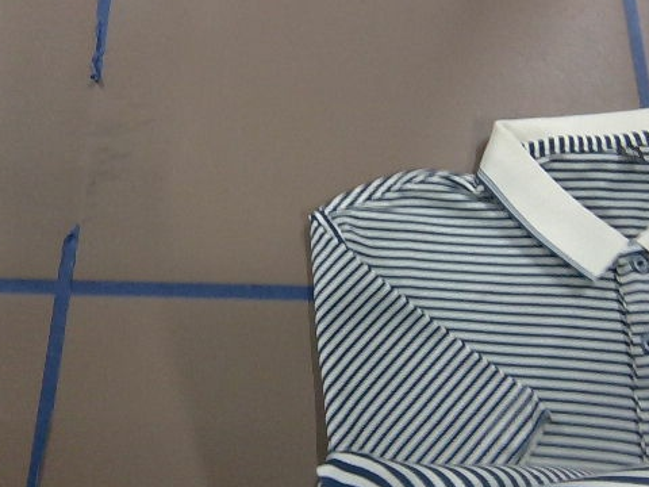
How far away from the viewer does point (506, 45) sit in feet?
1.177

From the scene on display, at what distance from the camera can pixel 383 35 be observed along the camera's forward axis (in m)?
0.356

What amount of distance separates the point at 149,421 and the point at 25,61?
0.700 feet

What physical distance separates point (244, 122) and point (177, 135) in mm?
37

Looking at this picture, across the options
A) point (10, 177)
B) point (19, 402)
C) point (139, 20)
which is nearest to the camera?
point (19, 402)

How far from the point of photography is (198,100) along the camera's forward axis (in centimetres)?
34.3

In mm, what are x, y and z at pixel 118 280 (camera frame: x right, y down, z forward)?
(-104, 19, 315)

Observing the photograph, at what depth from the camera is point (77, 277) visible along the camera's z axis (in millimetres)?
315

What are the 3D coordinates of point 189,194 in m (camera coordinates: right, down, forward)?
(-0.071, -0.026, 0.327)

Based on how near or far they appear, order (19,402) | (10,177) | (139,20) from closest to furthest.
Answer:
(19,402) → (10,177) → (139,20)

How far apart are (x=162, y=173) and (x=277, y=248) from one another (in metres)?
0.074

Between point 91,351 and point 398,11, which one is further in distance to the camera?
point 398,11

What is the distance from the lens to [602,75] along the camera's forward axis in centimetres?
35.6

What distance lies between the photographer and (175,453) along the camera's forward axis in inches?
11.66

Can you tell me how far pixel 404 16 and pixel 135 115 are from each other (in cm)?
16.3

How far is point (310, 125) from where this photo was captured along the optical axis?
341 millimetres

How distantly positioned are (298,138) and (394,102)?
0.189 ft

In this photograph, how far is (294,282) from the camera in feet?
1.041

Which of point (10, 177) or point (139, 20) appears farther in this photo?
point (139, 20)

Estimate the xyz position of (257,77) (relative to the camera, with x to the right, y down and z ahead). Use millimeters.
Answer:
(-37, -93, 347)

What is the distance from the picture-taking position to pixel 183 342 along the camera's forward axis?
0.307 m

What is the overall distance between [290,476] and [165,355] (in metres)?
0.082

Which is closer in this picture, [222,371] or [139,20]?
[222,371]
